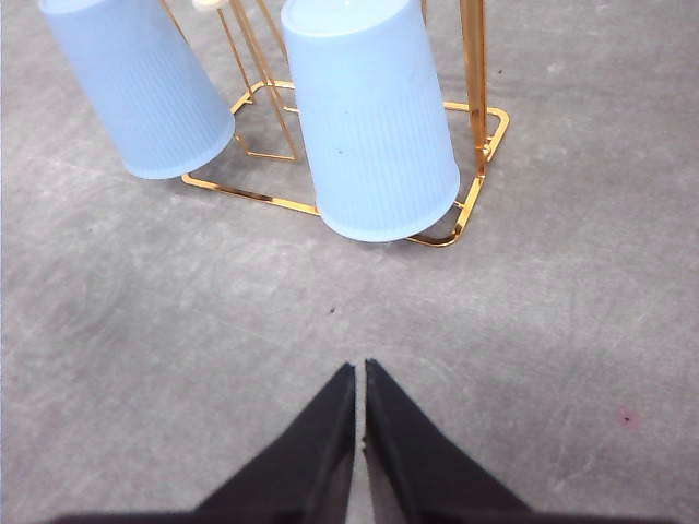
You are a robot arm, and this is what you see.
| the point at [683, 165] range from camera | 29.7 cm |
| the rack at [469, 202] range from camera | 31.1 cm |
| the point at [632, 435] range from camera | 21.9 cm |
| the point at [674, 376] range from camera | 22.9 cm |
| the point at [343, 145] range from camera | 22.1 cm |
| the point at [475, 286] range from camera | 27.8 cm |
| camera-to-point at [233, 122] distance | 34.2 cm |
